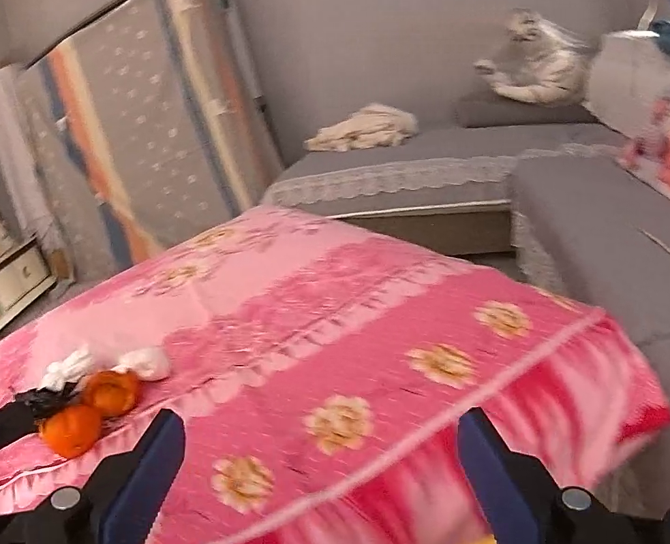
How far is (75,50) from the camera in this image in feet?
6.13

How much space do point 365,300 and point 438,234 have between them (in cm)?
114.1

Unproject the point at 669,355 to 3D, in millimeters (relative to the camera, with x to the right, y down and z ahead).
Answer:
(440, 98, 411)

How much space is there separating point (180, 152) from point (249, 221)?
155.2 cm

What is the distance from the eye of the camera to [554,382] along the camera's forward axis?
286mm

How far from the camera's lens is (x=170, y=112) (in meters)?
1.98

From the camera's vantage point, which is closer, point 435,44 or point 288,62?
point 435,44

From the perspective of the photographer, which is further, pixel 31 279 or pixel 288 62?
pixel 31 279

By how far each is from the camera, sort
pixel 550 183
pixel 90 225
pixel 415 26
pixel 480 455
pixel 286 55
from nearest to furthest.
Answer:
pixel 480 455 < pixel 550 183 < pixel 415 26 < pixel 286 55 < pixel 90 225

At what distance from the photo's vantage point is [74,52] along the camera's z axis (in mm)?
1873

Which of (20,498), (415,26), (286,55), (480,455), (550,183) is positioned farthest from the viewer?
(286,55)

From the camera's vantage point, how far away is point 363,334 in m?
0.37

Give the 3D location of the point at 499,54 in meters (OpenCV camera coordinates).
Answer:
(0.825, -1.107, 1.790)

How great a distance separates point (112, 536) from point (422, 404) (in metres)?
0.24

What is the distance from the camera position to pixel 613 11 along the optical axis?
5.310ft

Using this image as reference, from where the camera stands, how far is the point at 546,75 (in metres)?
1.73

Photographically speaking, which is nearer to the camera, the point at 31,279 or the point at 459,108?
the point at 459,108

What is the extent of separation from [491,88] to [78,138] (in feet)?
7.94

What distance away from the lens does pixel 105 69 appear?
1906 mm

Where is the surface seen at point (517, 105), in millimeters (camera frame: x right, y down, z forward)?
(903, -838, 1824)

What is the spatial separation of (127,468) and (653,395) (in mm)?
440

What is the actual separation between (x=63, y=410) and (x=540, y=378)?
41.7 cm

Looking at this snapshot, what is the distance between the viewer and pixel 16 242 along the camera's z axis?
8.190ft
